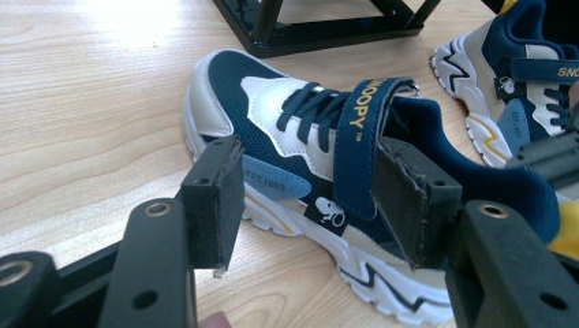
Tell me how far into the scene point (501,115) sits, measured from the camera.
29.2 centimeters

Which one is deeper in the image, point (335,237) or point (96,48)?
point (96,48)

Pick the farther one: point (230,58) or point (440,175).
point (230,58)

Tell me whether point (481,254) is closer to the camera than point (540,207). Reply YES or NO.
YES

